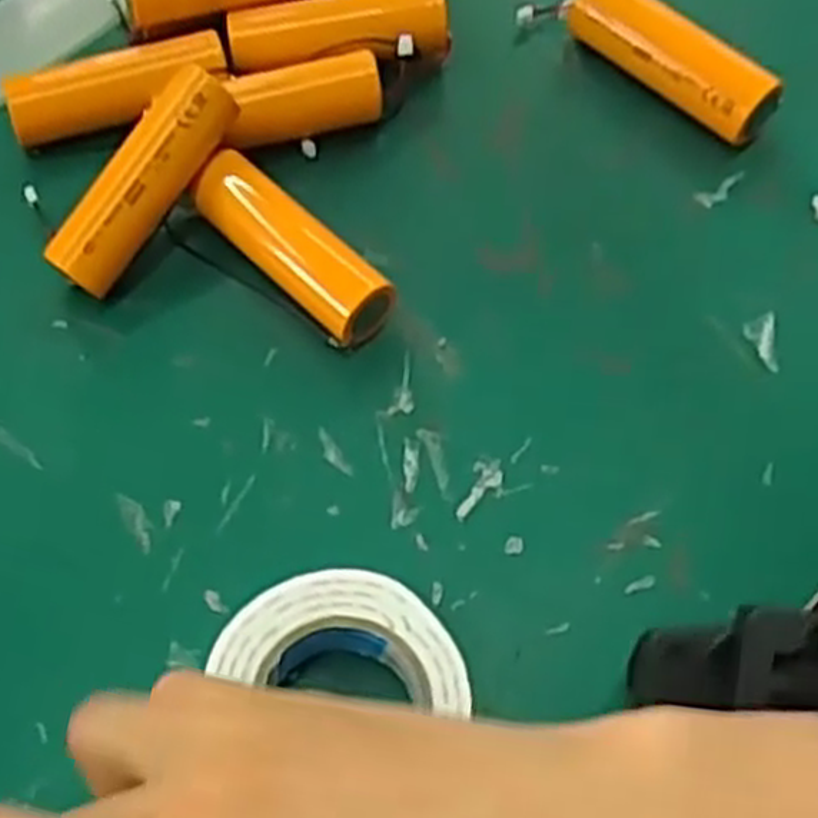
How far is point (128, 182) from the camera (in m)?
0.319
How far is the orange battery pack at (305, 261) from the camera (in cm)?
33.4
